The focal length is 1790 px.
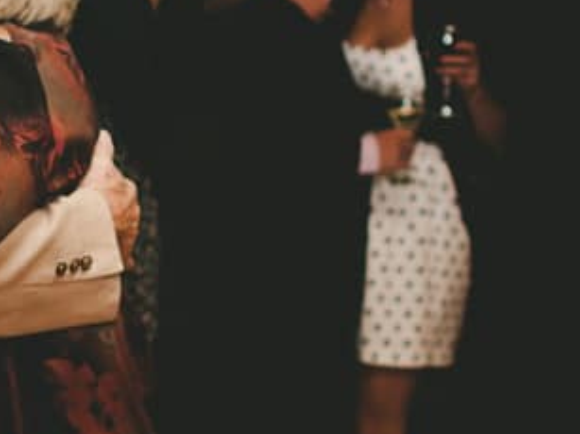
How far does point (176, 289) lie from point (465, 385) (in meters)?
0.98

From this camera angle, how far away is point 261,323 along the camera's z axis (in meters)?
3.90

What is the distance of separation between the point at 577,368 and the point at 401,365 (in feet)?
2.57

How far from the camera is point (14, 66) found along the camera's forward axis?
1.75m

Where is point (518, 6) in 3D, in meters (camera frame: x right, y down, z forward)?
(0.41, -0.38, 3.28)

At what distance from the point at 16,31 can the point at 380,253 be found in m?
2.14

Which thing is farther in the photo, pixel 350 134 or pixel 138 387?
pixel 350 134

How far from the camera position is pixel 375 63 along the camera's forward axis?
395 centimetres

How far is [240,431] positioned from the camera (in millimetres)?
3987

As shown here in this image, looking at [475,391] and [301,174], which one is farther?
[475,391]

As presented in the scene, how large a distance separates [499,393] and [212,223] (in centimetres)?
119

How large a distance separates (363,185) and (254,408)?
0.56 meters

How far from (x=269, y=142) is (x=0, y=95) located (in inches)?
82.4

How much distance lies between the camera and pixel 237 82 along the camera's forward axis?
382cm

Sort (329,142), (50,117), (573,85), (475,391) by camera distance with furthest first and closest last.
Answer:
(475,391) > (329,142) > (573,85) > (50,117)

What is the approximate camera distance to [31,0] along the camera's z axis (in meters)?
1.81

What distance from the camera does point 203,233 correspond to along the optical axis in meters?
3.98

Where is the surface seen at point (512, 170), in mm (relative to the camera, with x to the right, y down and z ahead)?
(442, -93, 3646)

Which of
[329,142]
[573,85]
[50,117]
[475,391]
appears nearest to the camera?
[50,117]

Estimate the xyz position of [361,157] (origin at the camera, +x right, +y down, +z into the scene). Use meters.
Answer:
(0.15, -0.12, 3.78)

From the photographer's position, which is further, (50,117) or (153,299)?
(153,299)

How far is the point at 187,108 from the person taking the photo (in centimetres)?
383

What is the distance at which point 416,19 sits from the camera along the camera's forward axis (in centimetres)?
396
